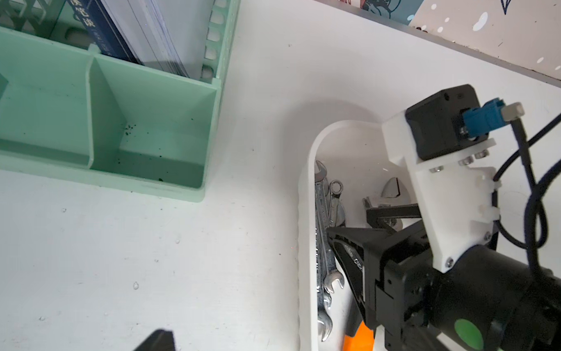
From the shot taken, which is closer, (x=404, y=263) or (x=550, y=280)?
(x=550, y=280)

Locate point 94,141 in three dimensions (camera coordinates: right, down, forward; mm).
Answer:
(-140, -24, 216)

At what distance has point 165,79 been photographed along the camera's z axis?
8.15 inches

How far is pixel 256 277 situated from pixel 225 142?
133 millimetres

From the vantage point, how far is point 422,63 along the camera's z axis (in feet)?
1.364

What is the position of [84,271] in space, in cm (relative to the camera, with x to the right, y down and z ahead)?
(-16.0, 7.5, 23.2)

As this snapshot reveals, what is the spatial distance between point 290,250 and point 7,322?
0.226 metres

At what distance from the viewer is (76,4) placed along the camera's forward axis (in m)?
0.163

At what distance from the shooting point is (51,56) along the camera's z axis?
20.0cm

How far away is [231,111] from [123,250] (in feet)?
0.541

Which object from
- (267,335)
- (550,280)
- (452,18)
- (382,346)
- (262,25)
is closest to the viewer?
(550,280)

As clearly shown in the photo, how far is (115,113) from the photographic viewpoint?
0.245 meters

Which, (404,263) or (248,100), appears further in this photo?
(248,100)

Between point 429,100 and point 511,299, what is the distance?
0.098 metres

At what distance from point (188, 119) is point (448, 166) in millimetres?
209

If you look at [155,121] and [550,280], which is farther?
[155,121]

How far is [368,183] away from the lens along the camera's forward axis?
12.75 inches

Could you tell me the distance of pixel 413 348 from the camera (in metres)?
0.088

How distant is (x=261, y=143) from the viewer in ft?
1.008

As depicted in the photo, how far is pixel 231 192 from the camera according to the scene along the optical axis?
28.3cm

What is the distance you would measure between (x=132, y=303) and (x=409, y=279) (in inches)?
8.55

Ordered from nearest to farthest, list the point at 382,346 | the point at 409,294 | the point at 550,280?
the point at 550,280 → the point at 409,294 → the point at 382,346

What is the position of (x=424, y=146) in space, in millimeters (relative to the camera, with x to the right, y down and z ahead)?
(78, -14, 147)
